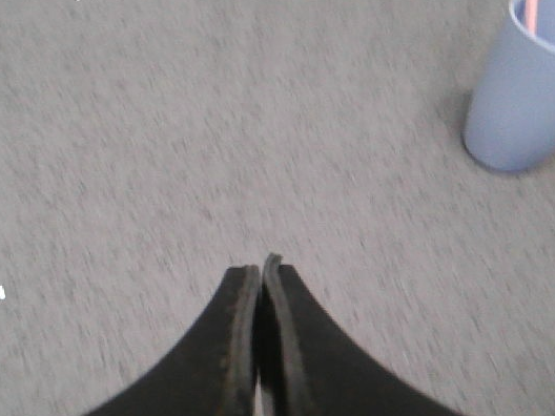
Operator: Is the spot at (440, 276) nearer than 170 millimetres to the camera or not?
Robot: No.
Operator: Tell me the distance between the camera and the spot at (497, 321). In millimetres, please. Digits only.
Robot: 304
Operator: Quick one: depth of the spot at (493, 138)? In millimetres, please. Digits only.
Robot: 361
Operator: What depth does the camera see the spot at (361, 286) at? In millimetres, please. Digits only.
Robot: 306
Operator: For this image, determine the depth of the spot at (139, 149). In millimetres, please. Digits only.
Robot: 349
